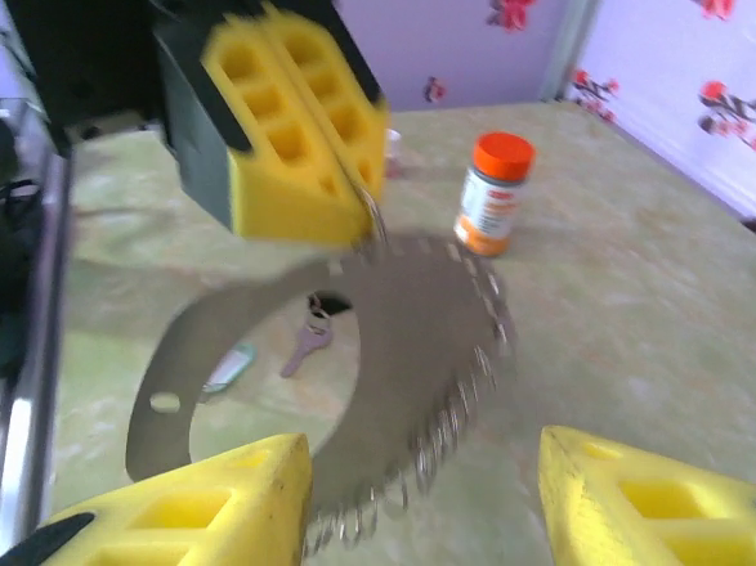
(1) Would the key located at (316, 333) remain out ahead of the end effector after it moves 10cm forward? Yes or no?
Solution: Yes
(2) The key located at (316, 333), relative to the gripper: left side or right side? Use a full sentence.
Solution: To line up with the key located at (316, 333), the gripper must shift left.
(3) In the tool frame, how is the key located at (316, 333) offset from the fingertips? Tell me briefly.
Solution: Move 7.9cm to the left, 14.3cm down and 25.8cm forward.
